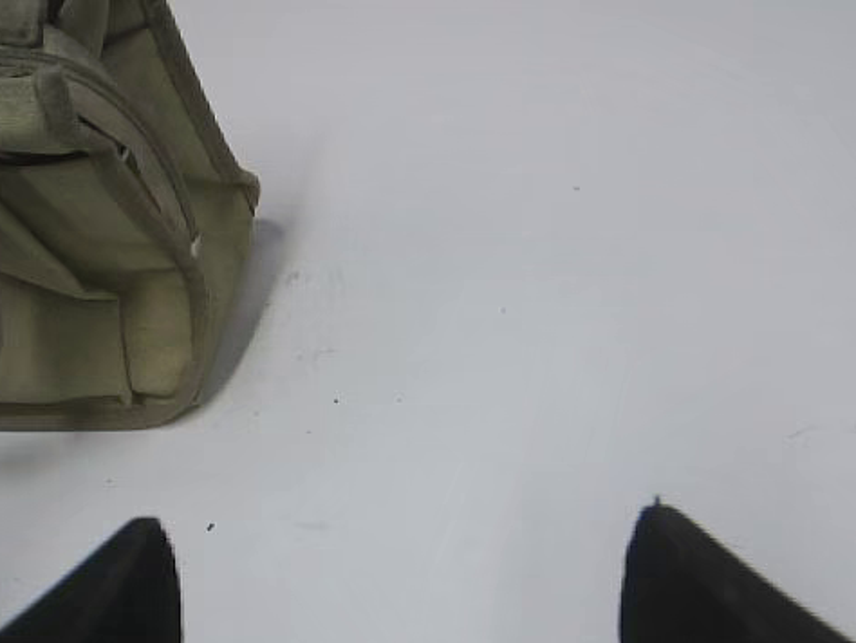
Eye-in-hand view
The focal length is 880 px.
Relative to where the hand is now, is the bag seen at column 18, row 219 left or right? Should be left.
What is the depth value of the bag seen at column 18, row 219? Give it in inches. Its depth is about 13.4 inches.
